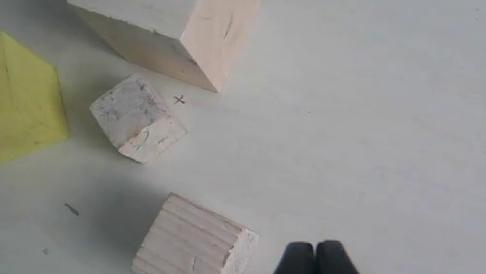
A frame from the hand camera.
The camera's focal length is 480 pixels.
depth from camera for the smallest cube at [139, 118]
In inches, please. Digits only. 12.1
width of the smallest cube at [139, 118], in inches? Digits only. 1.6
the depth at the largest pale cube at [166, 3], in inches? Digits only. 11.0
